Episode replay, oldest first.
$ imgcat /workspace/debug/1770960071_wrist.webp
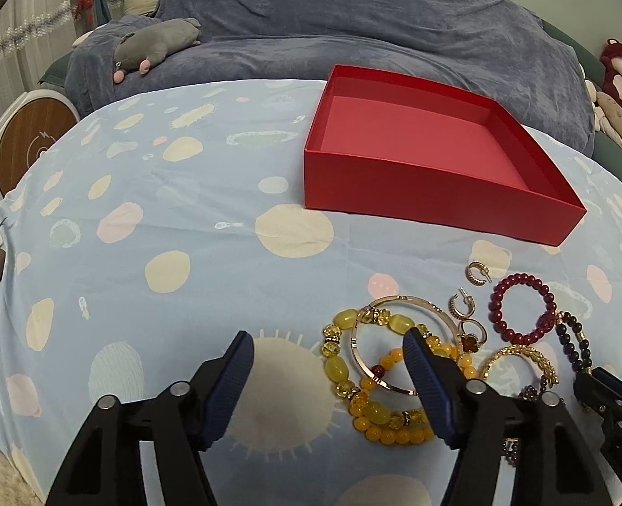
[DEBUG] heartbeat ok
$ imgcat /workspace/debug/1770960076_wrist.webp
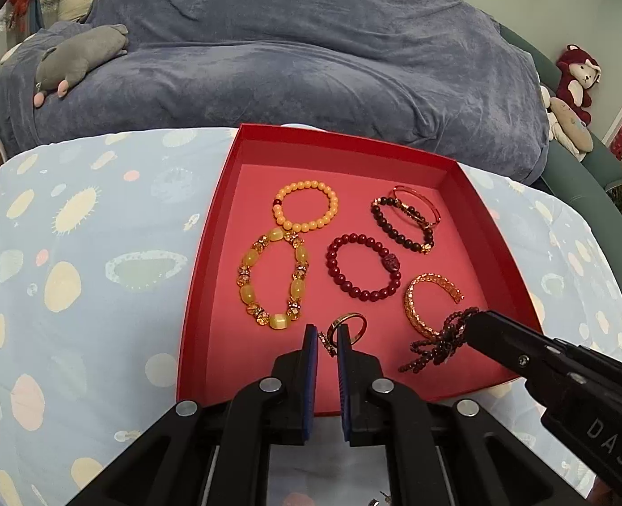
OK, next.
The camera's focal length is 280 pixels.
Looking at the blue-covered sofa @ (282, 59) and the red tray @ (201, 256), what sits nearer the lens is the red tray.
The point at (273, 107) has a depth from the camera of 65.2 centimetres.
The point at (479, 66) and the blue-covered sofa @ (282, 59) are 85.3 centimetres apart.
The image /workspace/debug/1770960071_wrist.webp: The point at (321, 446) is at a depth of 10.6 centimetres.
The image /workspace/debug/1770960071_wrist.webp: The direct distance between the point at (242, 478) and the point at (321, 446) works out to 4.2 centimetres.
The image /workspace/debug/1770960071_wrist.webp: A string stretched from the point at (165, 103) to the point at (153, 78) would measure 60.7 centimetres.
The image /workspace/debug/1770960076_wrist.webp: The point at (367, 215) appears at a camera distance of 25.9 centimetres.
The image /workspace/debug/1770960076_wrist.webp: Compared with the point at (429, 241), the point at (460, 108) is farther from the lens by 48.2 centimetres.
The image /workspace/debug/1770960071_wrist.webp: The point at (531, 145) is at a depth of 21.9 centimetres.
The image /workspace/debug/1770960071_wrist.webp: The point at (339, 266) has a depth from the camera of 16.8 centimetres.
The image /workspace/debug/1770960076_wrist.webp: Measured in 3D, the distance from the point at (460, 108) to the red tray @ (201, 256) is 93.6 centimetres.
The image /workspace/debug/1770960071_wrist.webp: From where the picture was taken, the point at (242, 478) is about 9.4 centimetres away.
